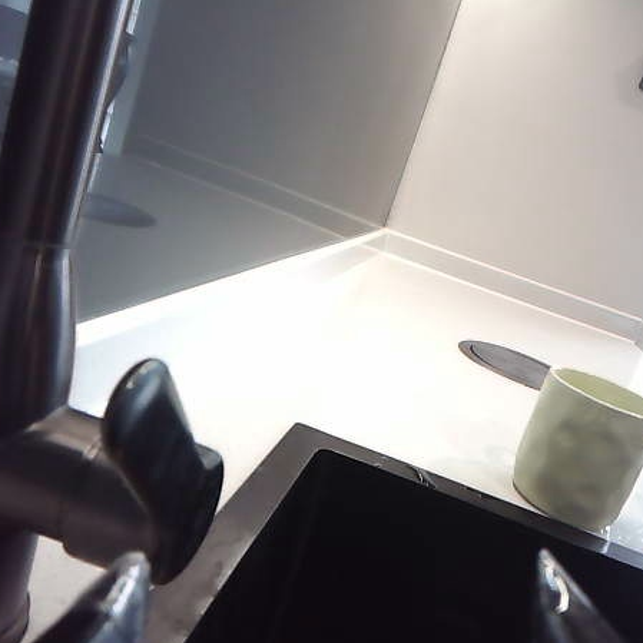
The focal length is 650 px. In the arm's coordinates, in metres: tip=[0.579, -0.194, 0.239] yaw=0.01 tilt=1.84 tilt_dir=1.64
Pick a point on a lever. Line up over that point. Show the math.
Lever: at (162, 469)
Going straight down, the gripper lands: below the image
Offset right in the image ≈ -0.043 m
Offset up in the image ≈ 0.060 m
Image right, in the arm's axes = (cos(yaw), sin(yaw)) = (cos(0.01), sin(0.01)) = (1.000, 0.010)
Image up, in the arm's axes = (-sin(yaw), cos(yaw)) = (-0.010, 1.000)
Move = offset right · image right + offset up · image up = -0.043 · (1.000, 0.010) + 0.060 · (-0.010, 1.000) = (-0.044, 0.060) m
Target = tip + move = (0.579, -0.194) + (-0.044, 0.060) = (0.535, -0.134) m
Distance to move = √((-0.044)² + 0.060²) = 0.074 m
Lined up before moving (within 0.02 m)? 0.074 ≥ 0.02, so no
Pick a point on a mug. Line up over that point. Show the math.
Mug: at (586, 444)
Going straight down, the gripper lands: below the image
Offset right in the image ≈ 0.165 m
Offset up in the image ≈ 0.340 m
Image right, in the arm's axes = (cos(yaw), sin(yaw)) = (cos(0.01), sin(0.01)) = (1.000, 0.010)
Image up, in the arm's axes = (-sin(yaw), cos(yaw)) = (-0.010, 1.000)
Move = offset right · image right + offset up · image up = 0.165 · (1.000, 0.010) + 0.340 · (-0.010, 1.000) = (0.162, 0.342) m
Target = tip + move = (0.579, -0.194) + (0.162, 0.342) = (0.741, 0.148) m
Distance to move = √(0.162² + 0.342²) = 0.378 m
Lined up before moving (within 0.02 m)? 0.378 ≥ 0.02, so no
